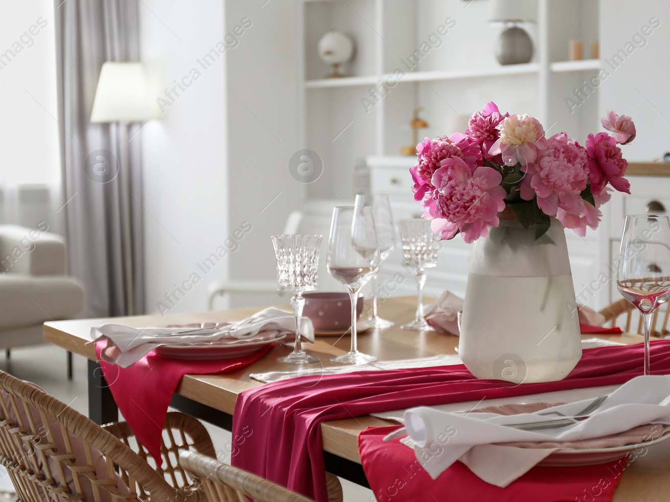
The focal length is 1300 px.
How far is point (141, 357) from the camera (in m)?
2.146
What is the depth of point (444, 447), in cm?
156.6
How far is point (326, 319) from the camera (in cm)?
238.7
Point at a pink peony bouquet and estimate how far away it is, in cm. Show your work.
Pixel: (518, 174)
Edges: (414, 184), (626, 165)
Size in pixels = √((626 - 414)² + (184 - 165)²) = 213 px
Actual size ≈ 30.5 cm
Distance = focal length · actual size / size in pixels = 1300 · 30.5 / 213 = 186.2 cm
